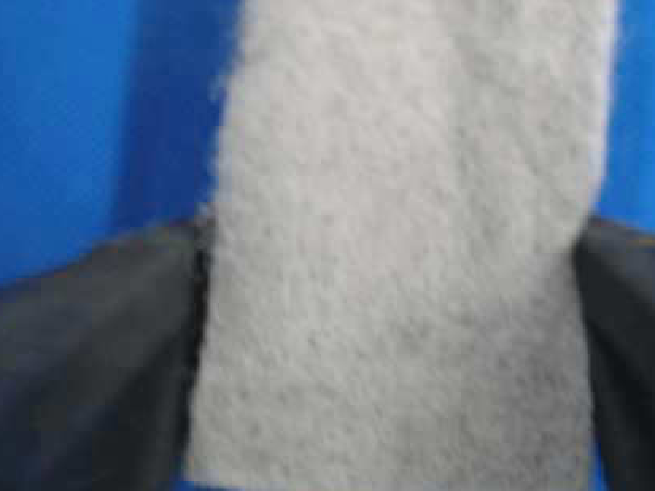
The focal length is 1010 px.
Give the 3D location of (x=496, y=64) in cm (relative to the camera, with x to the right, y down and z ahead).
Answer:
(1.9, -2.0, 11.0)

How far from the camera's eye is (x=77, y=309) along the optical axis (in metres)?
0.095

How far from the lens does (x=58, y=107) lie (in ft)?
0.502

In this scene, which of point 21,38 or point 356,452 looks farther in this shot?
point 21,38

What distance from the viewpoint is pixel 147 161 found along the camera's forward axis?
149 millimetres

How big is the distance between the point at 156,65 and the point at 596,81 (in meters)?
0.068

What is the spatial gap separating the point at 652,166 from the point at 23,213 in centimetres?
9.2

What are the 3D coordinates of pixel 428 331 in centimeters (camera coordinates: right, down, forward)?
(1.1, 0.9, 10.8)

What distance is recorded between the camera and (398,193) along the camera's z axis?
0.109 m

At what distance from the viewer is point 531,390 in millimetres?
107

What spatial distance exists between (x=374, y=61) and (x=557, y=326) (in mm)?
35

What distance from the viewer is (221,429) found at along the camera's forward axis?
0.109 metres

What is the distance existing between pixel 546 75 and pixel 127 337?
2.06 inches

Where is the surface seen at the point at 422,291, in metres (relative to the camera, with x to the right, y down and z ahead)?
(0.010, 0.005, 0.108)

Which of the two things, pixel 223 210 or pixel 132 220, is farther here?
pixel 132 220

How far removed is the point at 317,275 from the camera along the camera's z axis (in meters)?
0.108

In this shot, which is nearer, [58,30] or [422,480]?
[422,480]

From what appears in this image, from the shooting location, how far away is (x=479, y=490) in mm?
109

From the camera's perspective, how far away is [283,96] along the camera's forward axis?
109mm

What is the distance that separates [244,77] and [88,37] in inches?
2.02

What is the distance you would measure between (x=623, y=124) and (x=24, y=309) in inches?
3.37
